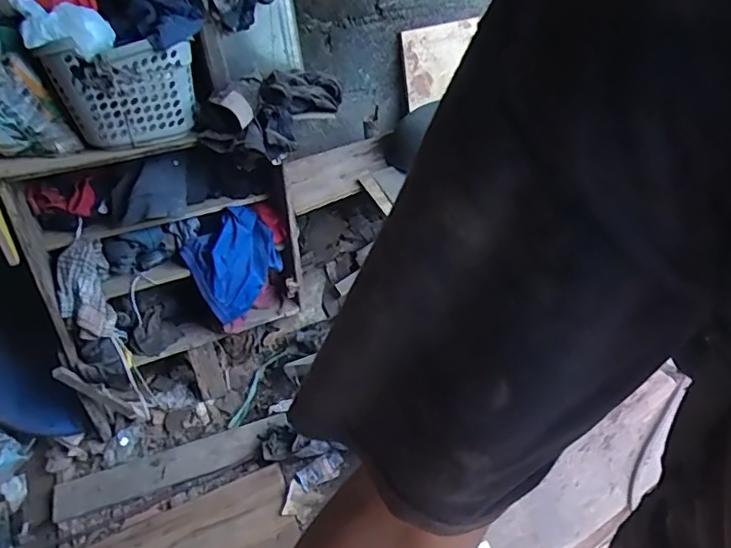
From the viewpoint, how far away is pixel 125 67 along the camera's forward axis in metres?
1.16

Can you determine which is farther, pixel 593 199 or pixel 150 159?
pixel 150 159

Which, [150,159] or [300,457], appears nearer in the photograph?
[150,159]

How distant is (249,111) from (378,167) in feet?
1.57

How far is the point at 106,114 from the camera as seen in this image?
1.22 meters

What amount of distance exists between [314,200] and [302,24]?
492 millimetres

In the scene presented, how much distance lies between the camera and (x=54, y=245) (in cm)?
141.3

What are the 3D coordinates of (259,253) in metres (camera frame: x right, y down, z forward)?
(-0.281, -0.054, 1.513)

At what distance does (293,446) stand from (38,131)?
92.7cm

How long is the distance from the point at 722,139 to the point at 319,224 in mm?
1633

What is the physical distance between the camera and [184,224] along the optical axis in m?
1.53

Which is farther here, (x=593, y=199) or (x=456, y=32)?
(x=456, y=32)

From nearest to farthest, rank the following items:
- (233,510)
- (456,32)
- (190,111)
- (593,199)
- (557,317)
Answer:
1. (593,199)
2. (557,317)
3. (190,111)
4. (233,510)
5. (456,32)

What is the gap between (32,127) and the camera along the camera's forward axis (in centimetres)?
119.5

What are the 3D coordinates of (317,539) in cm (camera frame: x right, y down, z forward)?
(-2.5, 14.3, 30.5)

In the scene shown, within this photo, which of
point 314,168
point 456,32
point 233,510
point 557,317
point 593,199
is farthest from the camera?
point 456,32

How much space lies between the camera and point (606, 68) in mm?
150

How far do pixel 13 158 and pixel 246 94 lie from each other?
1.682 ft

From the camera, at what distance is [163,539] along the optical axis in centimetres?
142.4

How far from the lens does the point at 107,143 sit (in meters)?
1.24

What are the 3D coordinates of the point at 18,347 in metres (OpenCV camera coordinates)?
(-1.008, 0.214, 1.686)

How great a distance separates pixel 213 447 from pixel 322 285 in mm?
554

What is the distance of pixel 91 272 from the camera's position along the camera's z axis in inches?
55.04
